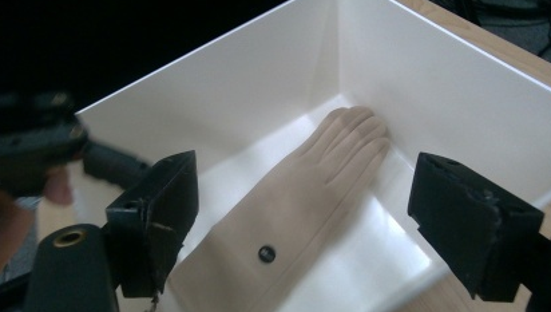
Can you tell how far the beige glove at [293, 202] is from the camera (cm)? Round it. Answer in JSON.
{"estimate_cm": 26}
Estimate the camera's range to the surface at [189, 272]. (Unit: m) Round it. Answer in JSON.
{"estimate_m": 0.25}
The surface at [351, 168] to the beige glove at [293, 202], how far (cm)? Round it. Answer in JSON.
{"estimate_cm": 6}
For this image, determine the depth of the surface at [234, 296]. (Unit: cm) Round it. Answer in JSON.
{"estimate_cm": 24}
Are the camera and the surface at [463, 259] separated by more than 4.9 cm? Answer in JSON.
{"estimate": true}
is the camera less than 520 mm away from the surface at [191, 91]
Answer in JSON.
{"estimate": true}
